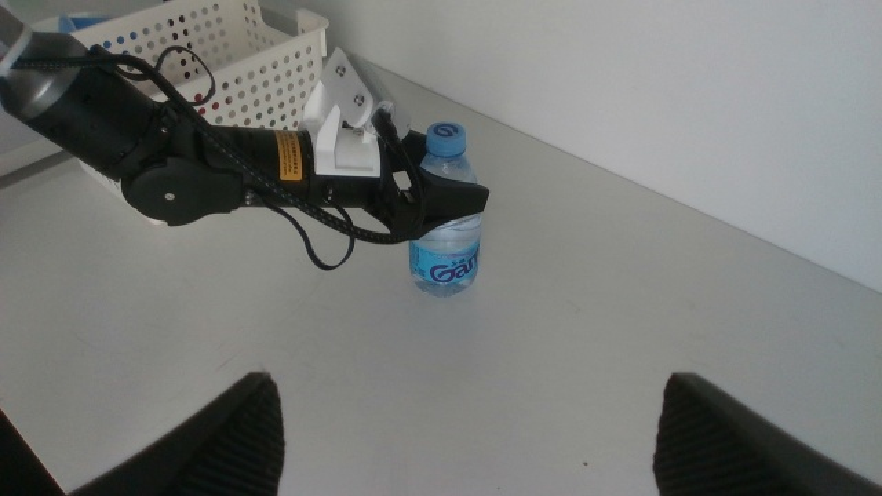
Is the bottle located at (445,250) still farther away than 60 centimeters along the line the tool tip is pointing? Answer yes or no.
No.
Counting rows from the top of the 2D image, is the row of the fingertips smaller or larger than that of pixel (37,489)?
Smaller.
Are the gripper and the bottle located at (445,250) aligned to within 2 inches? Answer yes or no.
No.
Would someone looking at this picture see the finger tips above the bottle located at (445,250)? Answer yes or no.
No.
